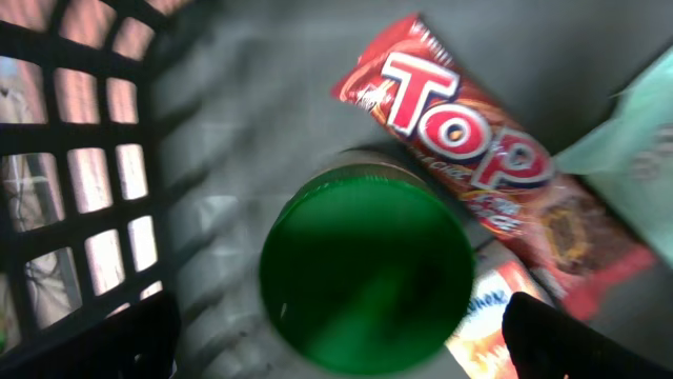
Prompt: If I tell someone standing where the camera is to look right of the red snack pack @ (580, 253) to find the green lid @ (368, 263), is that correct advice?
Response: no

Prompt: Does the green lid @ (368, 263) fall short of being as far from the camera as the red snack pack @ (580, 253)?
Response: yes

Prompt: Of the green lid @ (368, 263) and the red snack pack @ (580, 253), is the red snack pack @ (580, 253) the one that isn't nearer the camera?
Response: yes

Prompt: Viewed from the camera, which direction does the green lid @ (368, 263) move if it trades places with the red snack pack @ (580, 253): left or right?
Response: right

